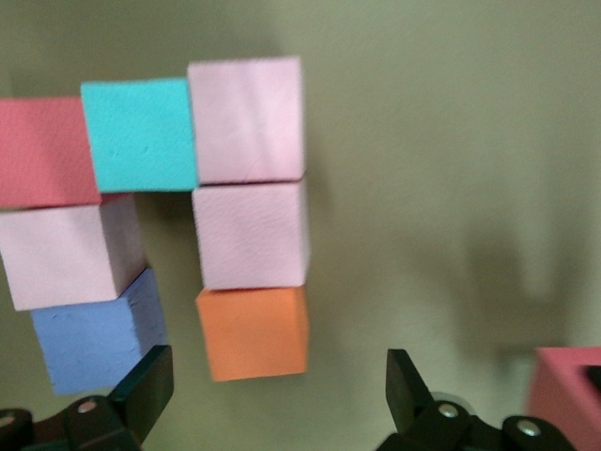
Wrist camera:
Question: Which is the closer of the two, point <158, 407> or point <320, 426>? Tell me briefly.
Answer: Point <158, 407> is in front.

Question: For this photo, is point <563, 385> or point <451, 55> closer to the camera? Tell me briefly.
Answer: Point <563, 385> is closest.

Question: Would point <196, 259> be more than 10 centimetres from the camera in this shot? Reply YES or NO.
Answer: YES

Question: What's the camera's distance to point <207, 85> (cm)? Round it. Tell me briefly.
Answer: It's roughly 19 centimetres from the lens.

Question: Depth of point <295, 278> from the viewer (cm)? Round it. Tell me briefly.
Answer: Its depth is about 21 centimetres.

